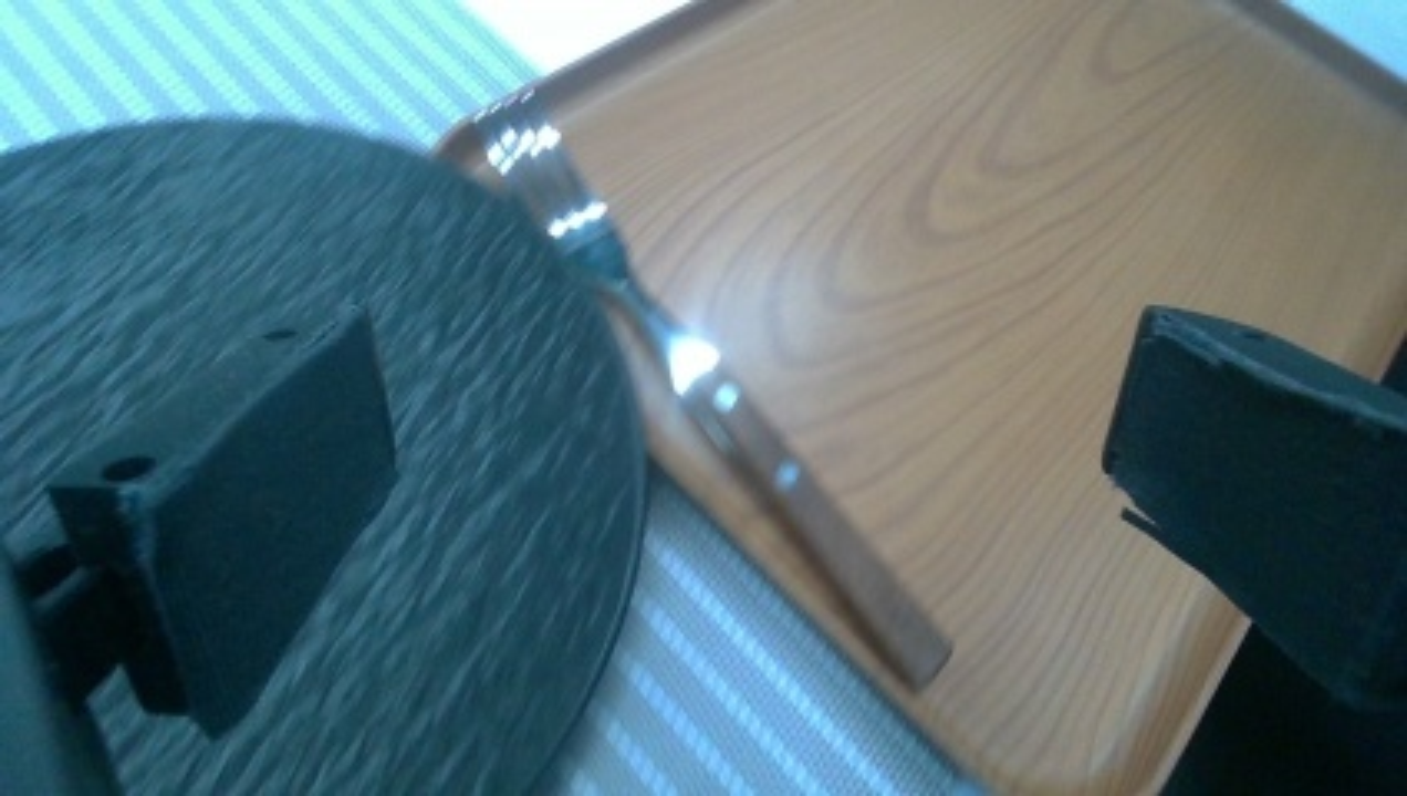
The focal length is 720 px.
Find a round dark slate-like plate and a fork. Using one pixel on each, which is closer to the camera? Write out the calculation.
Round dark slate-like plate: at (197, 230), depth ≈ 19.2 cm
Fork: at (519, 140), depth ≈ 23.5 cm
Compare the depths: 19.2 < 23.5
Closer: round dark slate-like plate
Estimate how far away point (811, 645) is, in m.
0.186
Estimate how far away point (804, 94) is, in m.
0.270
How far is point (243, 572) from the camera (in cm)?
6.3
